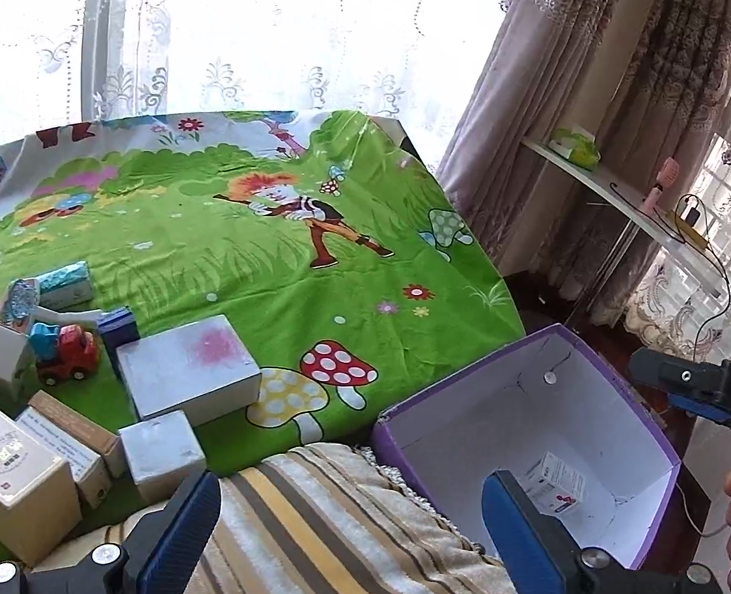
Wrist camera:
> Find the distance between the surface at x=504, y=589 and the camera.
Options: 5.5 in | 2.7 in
5.5 in
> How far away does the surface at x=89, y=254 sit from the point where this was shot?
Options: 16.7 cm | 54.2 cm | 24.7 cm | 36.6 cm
36.6 cm
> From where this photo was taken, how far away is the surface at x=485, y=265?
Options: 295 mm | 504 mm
504 mm
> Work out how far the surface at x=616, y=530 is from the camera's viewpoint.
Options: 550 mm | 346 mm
346 mm
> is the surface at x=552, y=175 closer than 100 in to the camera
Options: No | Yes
Yes
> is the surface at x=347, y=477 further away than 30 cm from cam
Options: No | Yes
No
